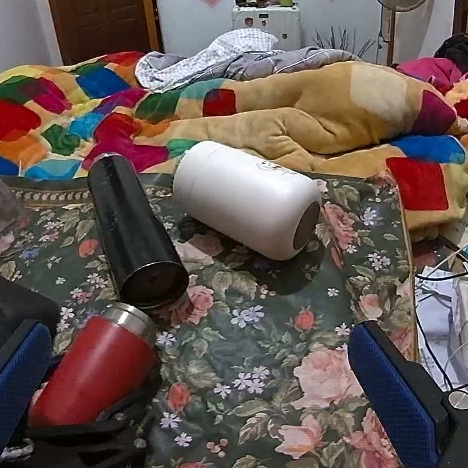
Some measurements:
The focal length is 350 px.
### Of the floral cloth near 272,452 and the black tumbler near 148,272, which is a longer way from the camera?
The more distant is the black tumbler.

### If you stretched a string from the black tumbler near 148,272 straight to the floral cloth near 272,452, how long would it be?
I'd say 0.170 m.

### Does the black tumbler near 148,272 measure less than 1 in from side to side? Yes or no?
no

